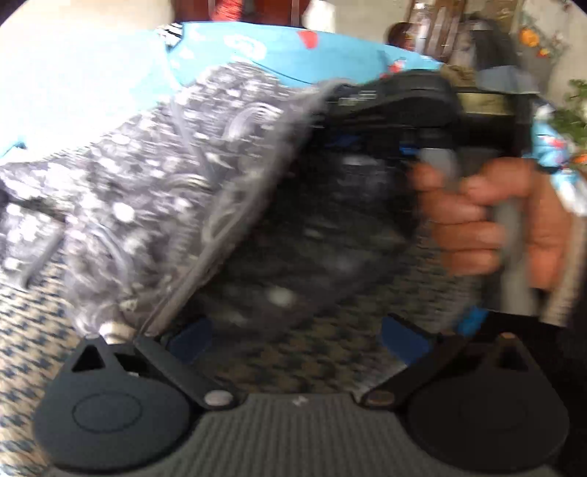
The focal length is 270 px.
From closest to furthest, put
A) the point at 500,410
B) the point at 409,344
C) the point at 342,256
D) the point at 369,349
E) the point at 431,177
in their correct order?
the point at 500,410 < the point at 409,344 < the point at 431,177 < the point at 369,349 < the point at 342,256

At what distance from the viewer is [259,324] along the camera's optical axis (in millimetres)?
195

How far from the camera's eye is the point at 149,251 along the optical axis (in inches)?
7.98

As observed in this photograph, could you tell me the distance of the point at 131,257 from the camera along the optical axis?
0.640 feet

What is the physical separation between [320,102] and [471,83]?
0.855 m

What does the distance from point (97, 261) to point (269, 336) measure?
159mm

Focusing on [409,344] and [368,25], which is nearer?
[409,344]

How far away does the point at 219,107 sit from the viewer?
324 mm

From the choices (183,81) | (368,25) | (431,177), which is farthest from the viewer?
(368,25)

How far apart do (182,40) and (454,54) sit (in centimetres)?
386.8

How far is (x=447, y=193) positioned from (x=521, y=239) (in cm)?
5.8

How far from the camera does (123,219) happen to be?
0.692 ft

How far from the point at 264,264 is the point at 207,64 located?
47.1 cm

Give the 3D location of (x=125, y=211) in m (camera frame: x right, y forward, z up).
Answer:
(-0.161, 0.215, 0.038)

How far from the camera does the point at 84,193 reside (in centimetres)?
22.8

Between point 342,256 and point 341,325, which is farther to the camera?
point 342,256

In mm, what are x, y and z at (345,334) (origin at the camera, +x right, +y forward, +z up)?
(37, 212, -66)

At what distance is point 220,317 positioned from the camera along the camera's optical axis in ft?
0.617

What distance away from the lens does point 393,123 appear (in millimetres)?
136

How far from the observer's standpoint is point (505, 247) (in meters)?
0.135

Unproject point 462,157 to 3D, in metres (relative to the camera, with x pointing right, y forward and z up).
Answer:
(0.100, 0.139, 0.059)

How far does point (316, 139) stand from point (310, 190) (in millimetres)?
102

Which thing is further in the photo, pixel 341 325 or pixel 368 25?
pixel 368 25
